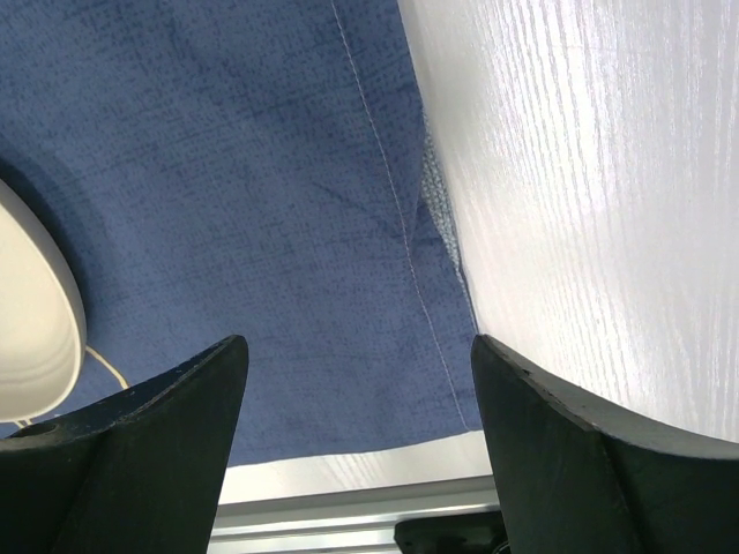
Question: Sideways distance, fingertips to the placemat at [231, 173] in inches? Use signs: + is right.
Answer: -2.2

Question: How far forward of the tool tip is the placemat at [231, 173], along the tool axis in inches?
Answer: 3.1

